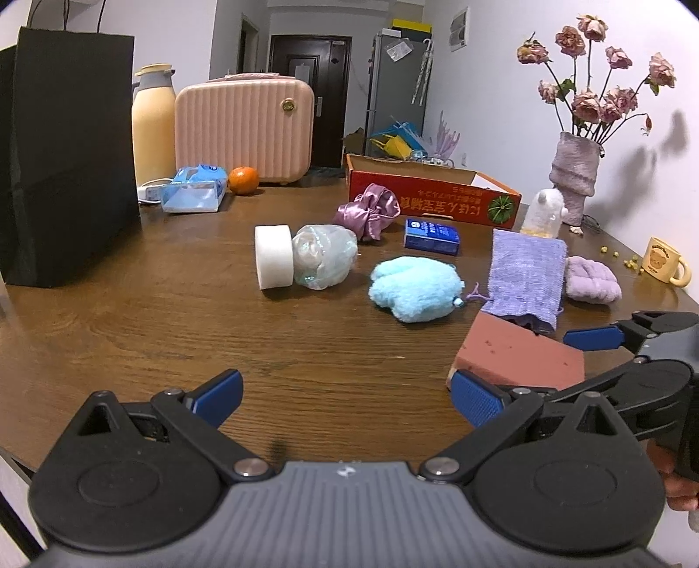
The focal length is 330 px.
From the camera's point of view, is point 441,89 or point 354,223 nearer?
point 354,223

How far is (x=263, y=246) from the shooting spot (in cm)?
28.0

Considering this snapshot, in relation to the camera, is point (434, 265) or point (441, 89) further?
point (441, 89)

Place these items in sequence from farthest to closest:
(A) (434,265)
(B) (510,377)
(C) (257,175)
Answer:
(C) (257,175), (A) (434,265), (B) (510,377)

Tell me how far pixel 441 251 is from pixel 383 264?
0.465 feet

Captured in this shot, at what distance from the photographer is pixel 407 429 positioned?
190 millimetres

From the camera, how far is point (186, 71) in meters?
2.10

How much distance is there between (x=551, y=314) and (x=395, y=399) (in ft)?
0.61

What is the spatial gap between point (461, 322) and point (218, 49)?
3.18 meters

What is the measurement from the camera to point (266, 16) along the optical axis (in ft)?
10.69

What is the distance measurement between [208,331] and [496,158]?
1735 mm

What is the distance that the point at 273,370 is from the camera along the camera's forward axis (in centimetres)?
22.5

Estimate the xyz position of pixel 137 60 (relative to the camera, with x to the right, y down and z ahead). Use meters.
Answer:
(-1.934, -2.130, 1.945)

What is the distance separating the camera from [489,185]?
66.7 cm

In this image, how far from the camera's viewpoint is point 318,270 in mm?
301

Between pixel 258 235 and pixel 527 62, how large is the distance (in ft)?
2.14

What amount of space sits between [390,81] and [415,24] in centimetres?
76.3

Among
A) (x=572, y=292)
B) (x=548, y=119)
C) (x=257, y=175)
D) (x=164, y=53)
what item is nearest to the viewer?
(x=572, y=292)

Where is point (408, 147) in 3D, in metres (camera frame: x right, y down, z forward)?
(0.522, -1.252, 2.606)

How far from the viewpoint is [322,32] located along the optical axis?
144.06 inches

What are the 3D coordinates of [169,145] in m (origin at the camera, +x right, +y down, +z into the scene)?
(-0.414, -0.339, 0.621)

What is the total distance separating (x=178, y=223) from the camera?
18.13 inches
